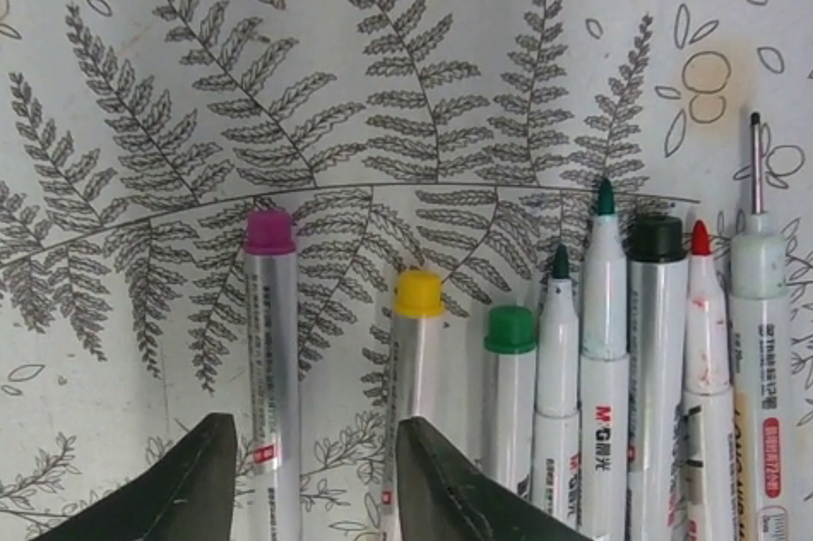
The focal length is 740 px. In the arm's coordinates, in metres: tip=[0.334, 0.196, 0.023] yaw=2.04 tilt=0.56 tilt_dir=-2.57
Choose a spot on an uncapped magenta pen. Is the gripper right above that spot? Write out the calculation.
Uncapped magenta pen: pixel (272, 422)
Spot straight below the gripper: (322, 398)
Offset right in the picture: about -0.011 m
Offset up in the picture: about -0.006 m
Picture right, in the arm's axes = (cos(yaw), sin(yaw)) = (cos(2.04), sin(2.04)) = (-0.452, 0.892)
Picture up, in the arm's axes = (-sin(yaw), cos(yaw)) = (-0.892, -0.452)
Move = offset right * picture right + offset up * picture up = -0.011 * (-0.452, 0.892) + (-0.006) * (-0.892, -0.452) = (0.010, -0.007) m
New position = tip + move = (0.334, 0.196) + (0.010, -0.007) = (0.344, 0.189) m
Distance to move = sqrt(0.010^2 + (-0.007)^2) = 0.012 m
Lined up (within 0.02 m)? 0.012 < 0.02, so yes
